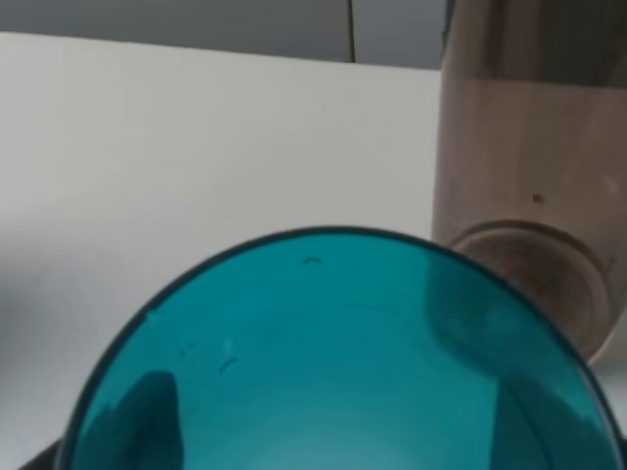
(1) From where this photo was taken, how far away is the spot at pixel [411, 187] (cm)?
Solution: about 26.3 cm
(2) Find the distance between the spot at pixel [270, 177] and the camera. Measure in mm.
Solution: about 273 mm
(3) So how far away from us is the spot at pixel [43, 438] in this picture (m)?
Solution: about 0.195 m
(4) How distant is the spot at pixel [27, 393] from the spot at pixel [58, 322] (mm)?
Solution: about 29 mm
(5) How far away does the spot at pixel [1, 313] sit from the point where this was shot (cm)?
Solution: about 22.9 cm
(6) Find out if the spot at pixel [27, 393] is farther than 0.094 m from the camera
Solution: yep
